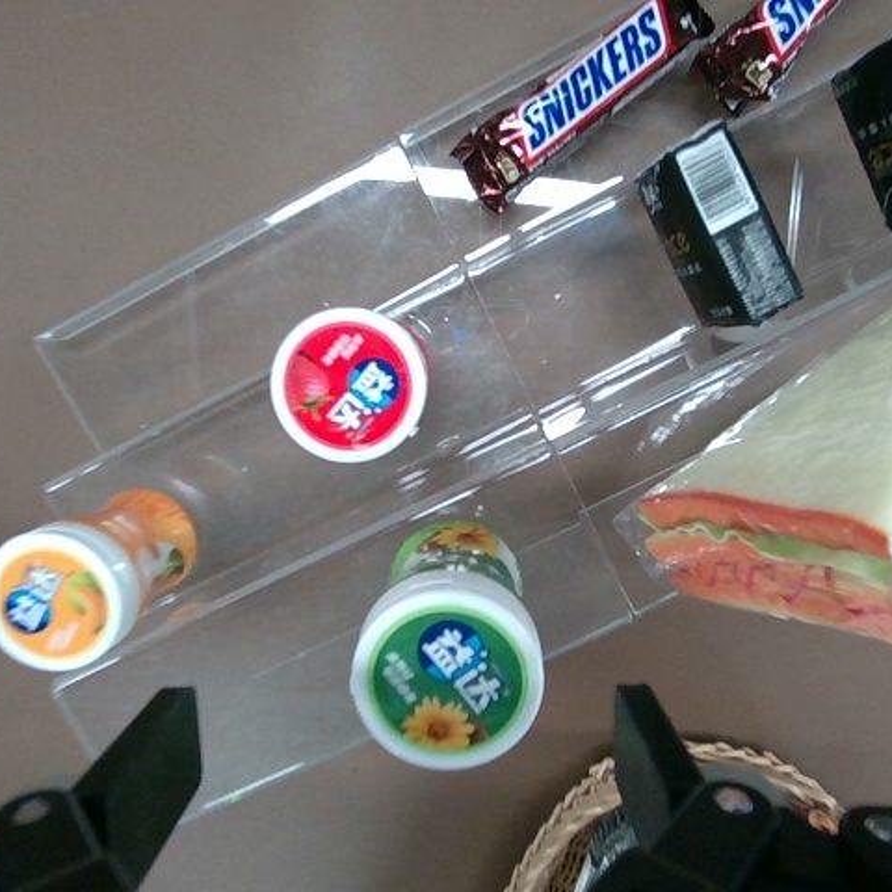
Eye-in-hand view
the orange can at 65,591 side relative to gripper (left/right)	left
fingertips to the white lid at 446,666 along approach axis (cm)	4.4
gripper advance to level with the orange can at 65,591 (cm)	10.9
